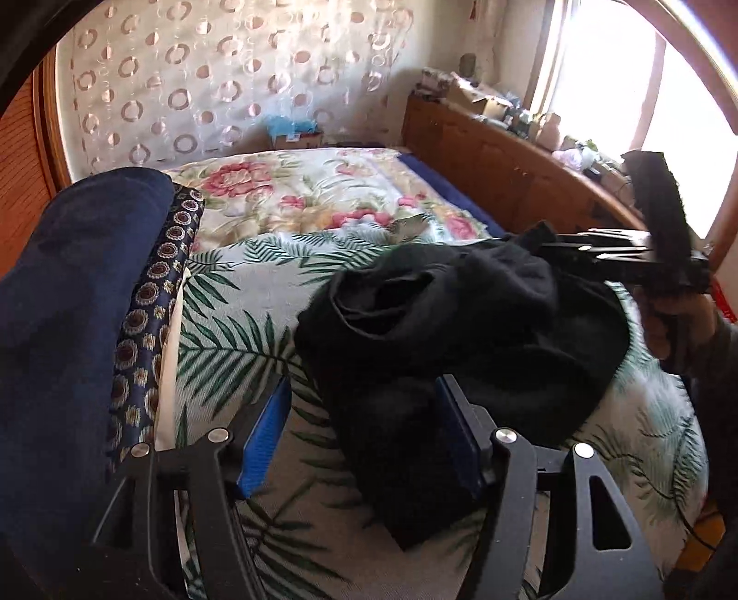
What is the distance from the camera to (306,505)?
11.3 centimetres

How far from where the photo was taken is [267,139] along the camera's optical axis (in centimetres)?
147.4

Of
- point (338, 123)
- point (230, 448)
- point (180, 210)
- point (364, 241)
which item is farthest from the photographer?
point (338, 123)

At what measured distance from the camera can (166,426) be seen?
118 mm

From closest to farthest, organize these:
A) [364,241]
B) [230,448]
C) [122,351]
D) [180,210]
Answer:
[230,448] → [122,351] → [180,210] → [364,241]

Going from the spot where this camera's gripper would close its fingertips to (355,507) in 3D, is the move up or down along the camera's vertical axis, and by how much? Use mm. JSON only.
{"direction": "down", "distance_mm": 62}

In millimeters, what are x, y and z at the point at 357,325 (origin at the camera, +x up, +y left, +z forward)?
(-8, 2, 135)

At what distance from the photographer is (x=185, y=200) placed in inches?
7.05

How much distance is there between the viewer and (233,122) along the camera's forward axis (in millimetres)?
1301

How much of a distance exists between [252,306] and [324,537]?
0.151 m

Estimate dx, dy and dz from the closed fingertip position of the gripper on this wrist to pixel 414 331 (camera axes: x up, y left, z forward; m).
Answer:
(0.025, -0.025, 0.002)

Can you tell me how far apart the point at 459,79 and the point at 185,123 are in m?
1.639

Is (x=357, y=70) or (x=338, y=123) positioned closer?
(x=357, y=70)

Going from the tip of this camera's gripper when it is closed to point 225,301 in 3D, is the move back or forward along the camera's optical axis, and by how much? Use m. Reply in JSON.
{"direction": "forward", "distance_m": 0.056}

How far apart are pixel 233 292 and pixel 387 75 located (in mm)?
1958

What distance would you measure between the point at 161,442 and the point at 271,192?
83.6cm

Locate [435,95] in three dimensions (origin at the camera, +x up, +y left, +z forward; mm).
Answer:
(1395, -477, 1422)

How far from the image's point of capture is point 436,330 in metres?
0.137

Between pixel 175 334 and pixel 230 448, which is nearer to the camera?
pixel 230 448

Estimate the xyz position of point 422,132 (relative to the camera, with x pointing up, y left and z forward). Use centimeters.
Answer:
(120.2, -41.1, 162.5)

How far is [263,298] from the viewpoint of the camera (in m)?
0.191

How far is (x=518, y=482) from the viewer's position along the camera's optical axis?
0.053 metres

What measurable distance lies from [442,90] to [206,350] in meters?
1.931

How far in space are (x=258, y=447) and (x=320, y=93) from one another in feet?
6.263

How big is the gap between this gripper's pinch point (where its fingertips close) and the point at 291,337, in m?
0.065

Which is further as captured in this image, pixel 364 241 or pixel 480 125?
pixel 480 125

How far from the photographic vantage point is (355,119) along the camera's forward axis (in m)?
1.581
